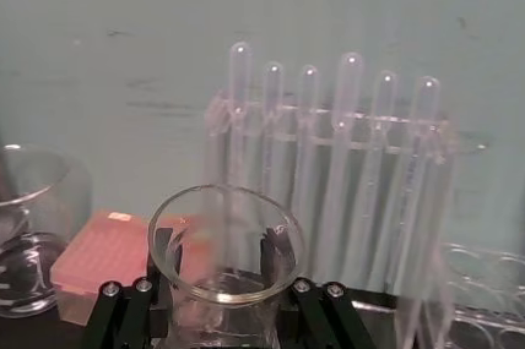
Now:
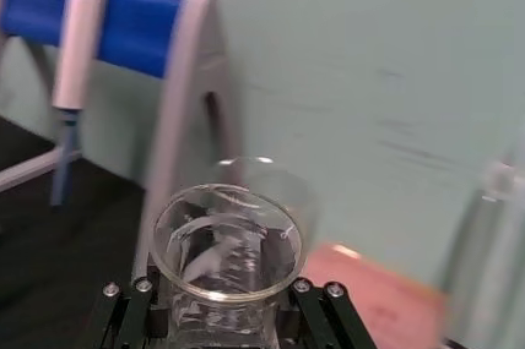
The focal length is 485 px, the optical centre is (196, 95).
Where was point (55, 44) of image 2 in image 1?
out of view
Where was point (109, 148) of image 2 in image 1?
out of view
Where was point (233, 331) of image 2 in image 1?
moved
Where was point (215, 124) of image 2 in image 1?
out of view
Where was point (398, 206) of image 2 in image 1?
[151, 159]
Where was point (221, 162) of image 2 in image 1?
out of view
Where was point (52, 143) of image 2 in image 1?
out of view
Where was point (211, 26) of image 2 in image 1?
out of view
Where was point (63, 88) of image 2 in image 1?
out of view
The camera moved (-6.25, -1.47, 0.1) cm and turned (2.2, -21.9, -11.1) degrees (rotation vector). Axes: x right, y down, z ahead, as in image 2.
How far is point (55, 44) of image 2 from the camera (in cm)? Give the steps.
Match in image 1: out of view, so can't triangulate
Depth by eye ≈ 48.4 cm
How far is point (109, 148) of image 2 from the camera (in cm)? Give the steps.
Match in image 1: out of view, so can't triangulate
Depth by eye ≈ 65.5 cm
